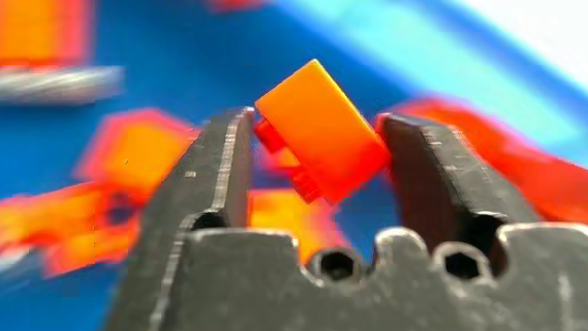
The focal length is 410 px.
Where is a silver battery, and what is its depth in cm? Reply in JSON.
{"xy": [85, 84], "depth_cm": 17.3}
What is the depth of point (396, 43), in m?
0.19
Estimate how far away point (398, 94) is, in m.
0.20
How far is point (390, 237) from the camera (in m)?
0.05
